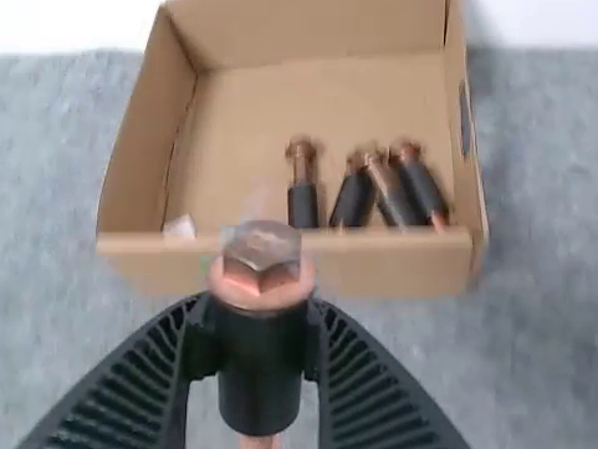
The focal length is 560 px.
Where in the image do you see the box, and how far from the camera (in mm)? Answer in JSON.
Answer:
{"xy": [137, 184], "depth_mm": 334}

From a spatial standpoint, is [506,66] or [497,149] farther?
[506,66]

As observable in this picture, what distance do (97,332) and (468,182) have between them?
22.8cm

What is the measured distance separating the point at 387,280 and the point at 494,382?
7.1cm

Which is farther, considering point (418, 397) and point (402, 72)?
point (402, 72)

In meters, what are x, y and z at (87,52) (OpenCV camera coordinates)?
(-0.177, -0.144, 0.468)

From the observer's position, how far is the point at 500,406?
0.273 m

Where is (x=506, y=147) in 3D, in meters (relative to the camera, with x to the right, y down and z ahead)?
(0.127, -0.047, 0.346)

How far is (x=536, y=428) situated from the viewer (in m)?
0.266

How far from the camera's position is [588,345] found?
280mm

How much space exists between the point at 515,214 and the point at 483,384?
100mm

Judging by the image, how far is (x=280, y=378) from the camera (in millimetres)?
123

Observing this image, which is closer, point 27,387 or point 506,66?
point 27,387

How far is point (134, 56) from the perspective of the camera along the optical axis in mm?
454

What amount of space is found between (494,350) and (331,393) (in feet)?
0.693

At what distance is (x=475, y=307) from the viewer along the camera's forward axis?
0.982 ft

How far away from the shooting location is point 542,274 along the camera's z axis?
0.991 feet

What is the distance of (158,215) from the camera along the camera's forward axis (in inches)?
13.97
